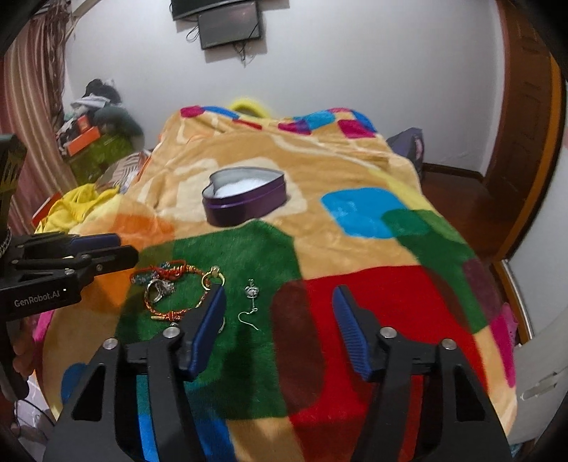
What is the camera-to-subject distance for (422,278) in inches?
5.77

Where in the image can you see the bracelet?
(170,275)

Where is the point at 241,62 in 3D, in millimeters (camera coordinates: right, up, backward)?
(-224, 1093, -1055)

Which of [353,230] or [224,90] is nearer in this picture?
[353,230]

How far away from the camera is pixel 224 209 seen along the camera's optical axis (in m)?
0.22

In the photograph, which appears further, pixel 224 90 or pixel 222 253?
pixel 224 90

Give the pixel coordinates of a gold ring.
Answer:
(212,279)

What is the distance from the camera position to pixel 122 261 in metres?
0.14

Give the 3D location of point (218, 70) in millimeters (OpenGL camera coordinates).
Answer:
(-384, 1072, -1100)

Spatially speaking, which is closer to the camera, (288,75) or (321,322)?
(321,322)

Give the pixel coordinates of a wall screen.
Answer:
(229, 23)

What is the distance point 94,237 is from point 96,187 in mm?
1129

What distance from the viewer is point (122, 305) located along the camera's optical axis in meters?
0.14

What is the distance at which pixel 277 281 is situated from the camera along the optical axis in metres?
0.17

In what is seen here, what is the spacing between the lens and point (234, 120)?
0.63 meters

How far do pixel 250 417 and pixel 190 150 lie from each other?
17.55 inches

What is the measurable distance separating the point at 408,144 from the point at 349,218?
4.110 feet

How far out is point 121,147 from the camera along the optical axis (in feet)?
4.35

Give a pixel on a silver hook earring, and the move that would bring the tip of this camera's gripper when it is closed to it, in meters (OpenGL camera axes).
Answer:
(252, 291), offset (-0.019, -0.005, -0.028)

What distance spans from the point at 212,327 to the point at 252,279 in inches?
3.21

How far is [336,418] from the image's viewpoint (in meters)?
0.09
